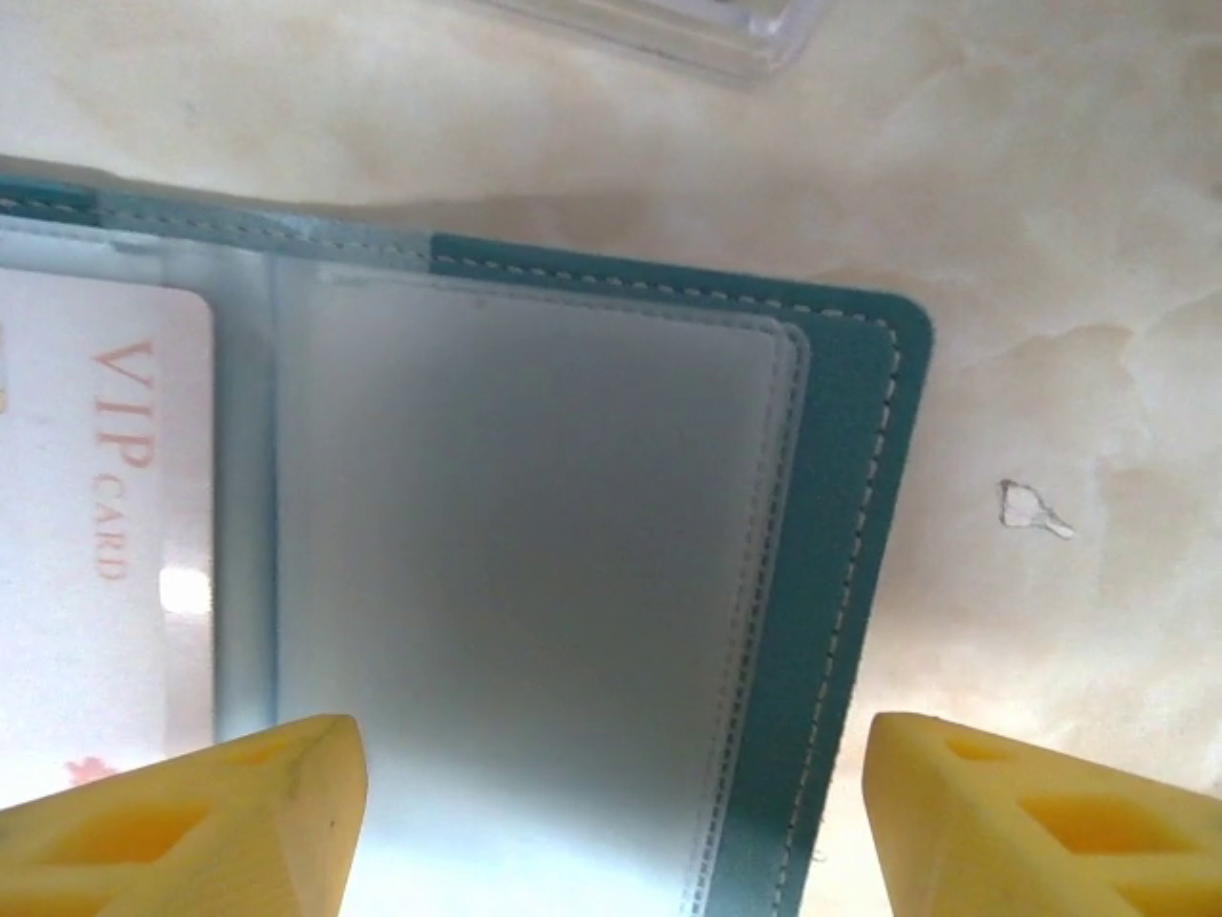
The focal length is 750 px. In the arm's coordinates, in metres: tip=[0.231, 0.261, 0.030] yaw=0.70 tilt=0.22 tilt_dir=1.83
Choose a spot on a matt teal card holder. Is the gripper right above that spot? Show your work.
Matt teal card holder: at (554, 505)
Where the gripper would land: (610, 716)
Error right in the picture ≈ -0.007 m
Error up in the picture ≈ 0.029 m
Picture right, in the arm's axes = (cos(yaw), sin(yaw)) = (cos(0.70), sin(0.70)) = (0.765, 0.644)
Picture up, in the arm's axes = (-sin(yaw), cos(yaw)) = (-0.644, 0.765)
Move = error right × picture right + error up × picture up = -0.007 × (0.765, 0.644) + 0.029 × (-0.644, 0.765) = (-0.024, 0.018) m
Target = tip + move = (0.231, 0.261) + (-0.024, 0.018) = (0.207, 0.279) m
Distance to move = √((-0.024)² + 0.018²) = 0.030 m
Lined up (within 0.02 m)? 0.030 ≥ 0.02, so no
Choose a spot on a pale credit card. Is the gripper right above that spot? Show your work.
Pale credit card: at (104, 362)
Where the gripper would land: (610, 716)
Error right in the picture ≈ -0.059 m
Error up in the picture ≈ 0.048 m
Picture right, in the arm's axes = (cos(yaw), sin(yaw)) = (cos(0.70), sin(0.70)) = (0.765, 0.644)
Picture up, in the arm's axes = (-sin(yaw), cos(yaw)) = (-0.644, 0.765)
Move = error right × picture right + error up × picture up = -0.059 × (0.765, 0.644) + 0.048 × (-0.644, 0.765) = (-0.076, -0.001) m
Target = tip + move = (0.231, 0.261) + (-0.076, -0.001) = (0.155, 0.260) m
Distance to move = √((-0.076)² + (-0.001)²) = 0.076 m
Lined up (within 0.02 m)? 0.076 ≥ 0.02, so no
